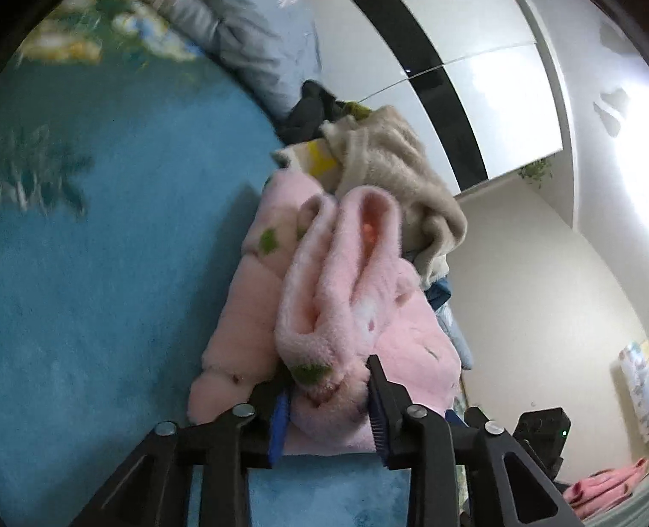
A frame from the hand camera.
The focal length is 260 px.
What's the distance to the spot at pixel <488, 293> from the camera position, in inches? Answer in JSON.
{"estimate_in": 92.3}

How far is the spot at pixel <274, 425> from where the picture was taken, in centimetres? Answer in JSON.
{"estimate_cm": 7.1}

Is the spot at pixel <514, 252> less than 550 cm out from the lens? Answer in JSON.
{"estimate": true}

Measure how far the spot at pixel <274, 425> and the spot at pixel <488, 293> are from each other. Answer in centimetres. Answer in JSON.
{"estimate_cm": 286.7}

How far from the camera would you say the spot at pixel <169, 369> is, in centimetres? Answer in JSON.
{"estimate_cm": 10.1}

